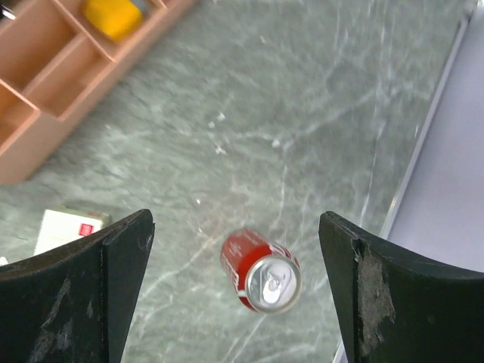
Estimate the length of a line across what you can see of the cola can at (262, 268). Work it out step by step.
True size ≈ 6.0 cm
Edges: (237, 294), (284, 247)
Size in the image = √((284 − 237)² + (294 − 247)²) = 66 px
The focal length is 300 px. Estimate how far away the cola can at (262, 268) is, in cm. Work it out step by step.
Distance from the camera = focal length × true size ÷ size in the image = 300 × 6.0 ÷ 66 = 27.3 cm
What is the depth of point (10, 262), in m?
0.316
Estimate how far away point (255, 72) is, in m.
0.378
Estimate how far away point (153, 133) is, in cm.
34.9
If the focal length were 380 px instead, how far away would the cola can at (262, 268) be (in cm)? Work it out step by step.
Distance from the camera = focal length × true size ÷ size in the image = 380 × 6.0 ÷ 66 = 34.5 cm
